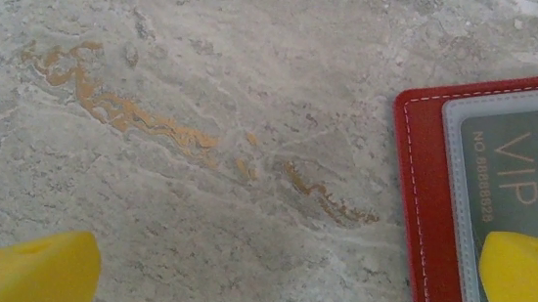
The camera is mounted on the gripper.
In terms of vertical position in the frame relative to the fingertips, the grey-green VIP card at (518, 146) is further up.
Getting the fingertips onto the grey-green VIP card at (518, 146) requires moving 63 mm right, 17 mm up and 23 mm forward.
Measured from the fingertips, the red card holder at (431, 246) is 45 mm away.
